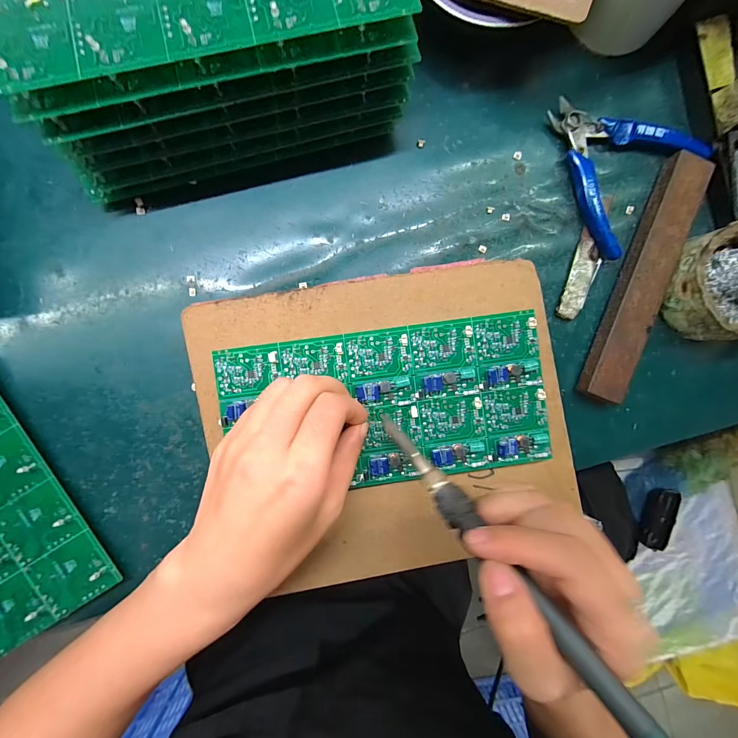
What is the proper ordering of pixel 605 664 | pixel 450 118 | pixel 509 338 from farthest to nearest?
pixel 450 118 → pixel 509 338 → pixel 605 664

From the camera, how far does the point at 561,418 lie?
0.781 feet

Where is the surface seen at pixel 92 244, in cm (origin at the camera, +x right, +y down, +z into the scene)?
(-20.9, -9.4, 24.1)

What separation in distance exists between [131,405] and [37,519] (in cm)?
10.2

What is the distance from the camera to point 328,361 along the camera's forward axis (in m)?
0.221

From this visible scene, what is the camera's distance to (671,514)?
0.604 metres

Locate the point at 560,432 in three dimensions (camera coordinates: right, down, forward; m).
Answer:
(0.144, 0.048, 0.239)

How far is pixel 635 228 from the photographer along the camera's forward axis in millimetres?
258

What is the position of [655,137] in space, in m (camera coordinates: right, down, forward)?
(0.224, -0.180, 0.248)

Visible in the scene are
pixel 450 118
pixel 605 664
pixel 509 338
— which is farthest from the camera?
pixel 450 118

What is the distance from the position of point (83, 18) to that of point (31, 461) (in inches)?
10.87

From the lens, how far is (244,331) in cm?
22.8

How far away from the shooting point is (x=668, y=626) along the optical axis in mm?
657

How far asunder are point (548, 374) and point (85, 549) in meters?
0.366

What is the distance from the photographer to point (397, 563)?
9.24 inches

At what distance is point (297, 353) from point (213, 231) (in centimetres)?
11.7

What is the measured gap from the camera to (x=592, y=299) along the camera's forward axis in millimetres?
258

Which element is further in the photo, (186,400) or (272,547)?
(186,400)

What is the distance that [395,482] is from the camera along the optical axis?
0.753ft

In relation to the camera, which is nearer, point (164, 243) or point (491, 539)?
point (491, 539)

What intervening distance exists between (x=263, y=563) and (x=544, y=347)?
229 millimetres

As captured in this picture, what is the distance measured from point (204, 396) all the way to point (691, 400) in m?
0.388

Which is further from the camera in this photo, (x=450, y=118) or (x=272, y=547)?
(x=450, y=118)
